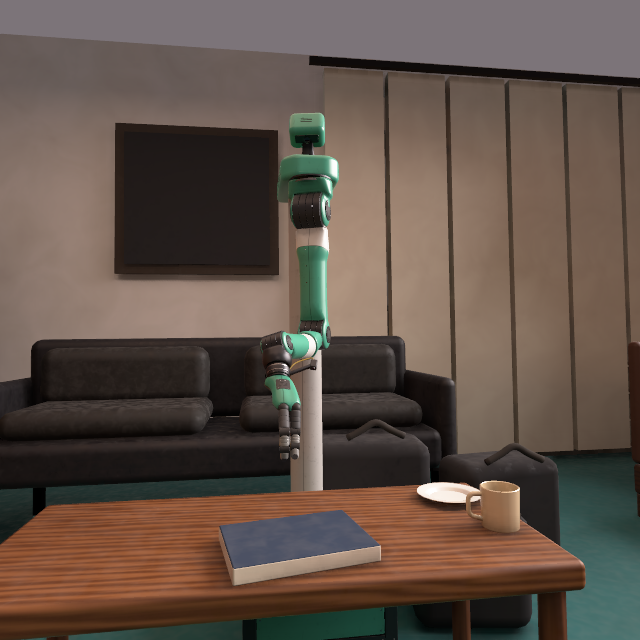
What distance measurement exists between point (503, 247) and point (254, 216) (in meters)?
1.964

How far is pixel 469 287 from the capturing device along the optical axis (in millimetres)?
3761

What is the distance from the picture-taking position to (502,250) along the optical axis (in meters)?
3.811

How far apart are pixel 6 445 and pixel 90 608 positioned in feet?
5.541

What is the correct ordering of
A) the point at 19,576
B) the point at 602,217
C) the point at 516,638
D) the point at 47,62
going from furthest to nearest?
the point at 602,217, the point at 47,62, the point at 516,638, the point at 19,576

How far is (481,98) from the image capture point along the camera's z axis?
3840 millimetres

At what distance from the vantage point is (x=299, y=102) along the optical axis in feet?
12.543

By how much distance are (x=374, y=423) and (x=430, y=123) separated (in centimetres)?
274.2

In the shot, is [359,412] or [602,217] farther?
[602,217]

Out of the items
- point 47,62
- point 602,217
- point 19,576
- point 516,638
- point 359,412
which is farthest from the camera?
point 602,217

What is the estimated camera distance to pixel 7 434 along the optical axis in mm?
2200

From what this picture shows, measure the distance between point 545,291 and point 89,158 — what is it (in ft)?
11.986

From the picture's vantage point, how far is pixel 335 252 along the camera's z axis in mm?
3628

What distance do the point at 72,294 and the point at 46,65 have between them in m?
1.713

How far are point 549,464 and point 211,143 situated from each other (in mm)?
3089

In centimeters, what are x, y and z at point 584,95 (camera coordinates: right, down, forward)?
(217.3, -184.5, 396.5)

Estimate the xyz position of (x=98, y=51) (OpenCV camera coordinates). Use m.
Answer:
(-1.666, -2.020, 3.630)

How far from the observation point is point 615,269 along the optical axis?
393.8cm

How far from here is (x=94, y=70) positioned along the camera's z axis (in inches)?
142.54

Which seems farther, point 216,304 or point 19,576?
point 216,304

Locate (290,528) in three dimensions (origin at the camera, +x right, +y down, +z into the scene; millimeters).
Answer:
(-65, 462, 1069)

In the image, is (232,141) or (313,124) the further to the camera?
(232,141)

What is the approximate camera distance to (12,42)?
3.550 metres
